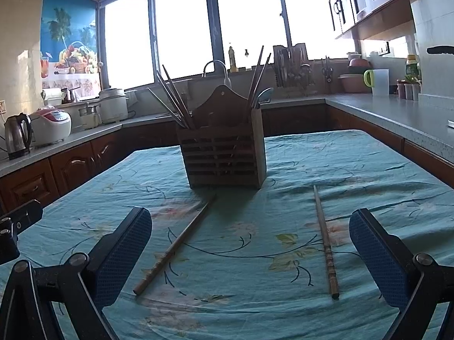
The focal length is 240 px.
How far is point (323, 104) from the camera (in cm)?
138.7
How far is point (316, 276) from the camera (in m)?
0.19
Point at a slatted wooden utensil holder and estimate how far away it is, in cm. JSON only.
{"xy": [223, 151], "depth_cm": 41.1}
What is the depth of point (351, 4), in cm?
124.2
